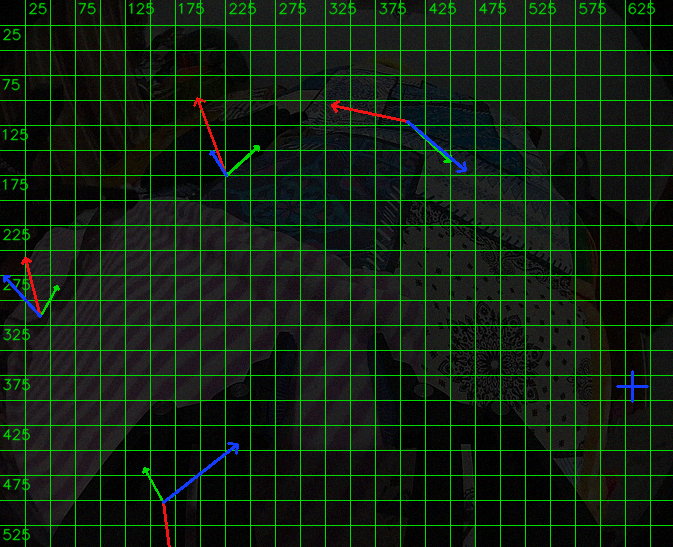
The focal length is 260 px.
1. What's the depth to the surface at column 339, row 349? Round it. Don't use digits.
twelve centimetres
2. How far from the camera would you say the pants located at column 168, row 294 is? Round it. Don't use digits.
fourteen centimetres
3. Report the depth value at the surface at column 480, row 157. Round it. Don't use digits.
twenty-seven centimetres
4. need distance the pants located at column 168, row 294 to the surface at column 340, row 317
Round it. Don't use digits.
eleven centimetres
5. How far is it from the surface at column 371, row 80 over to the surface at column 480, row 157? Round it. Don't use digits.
forty-three centimetres
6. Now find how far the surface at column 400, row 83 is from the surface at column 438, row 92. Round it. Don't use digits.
ten centimetres
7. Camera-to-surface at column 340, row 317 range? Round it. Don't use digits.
thirteen centimetres
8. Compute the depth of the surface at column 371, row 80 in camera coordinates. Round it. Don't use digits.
fifty-one centimetres
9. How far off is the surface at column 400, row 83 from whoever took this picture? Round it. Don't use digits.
fifty-one centimetres
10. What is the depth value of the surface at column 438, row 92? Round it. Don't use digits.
forty-seven centimetres
